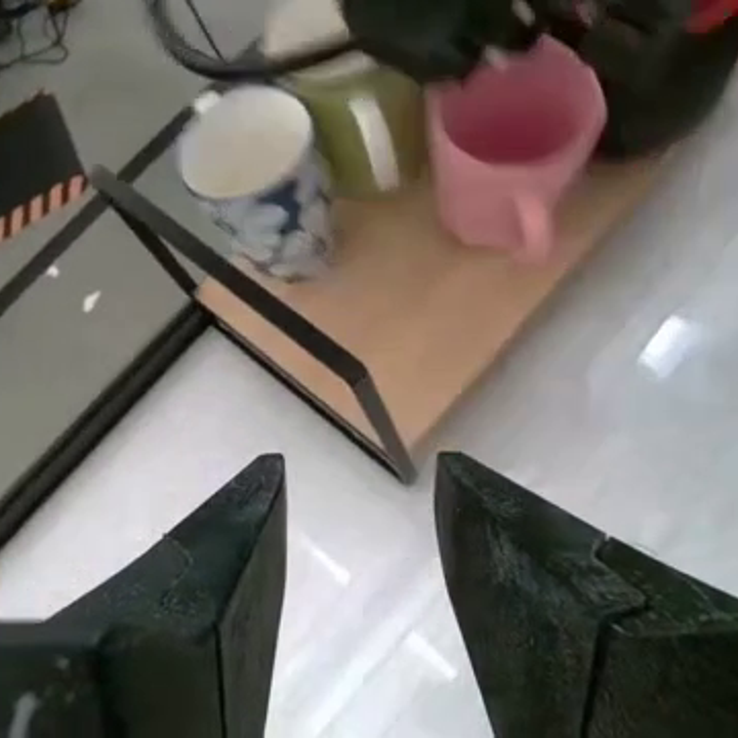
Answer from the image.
**After mirroring the image horizontally, which of the two has the larger x coordinate, the pink mug @ 517,119 or the blue-flowered mug @ 249,160?**
the blue-flowered mug

**Would pulling the pink mug @ 517,119 toward the blue-flowered mug @ 249,160 mean dragging it to the right in the image?**
no

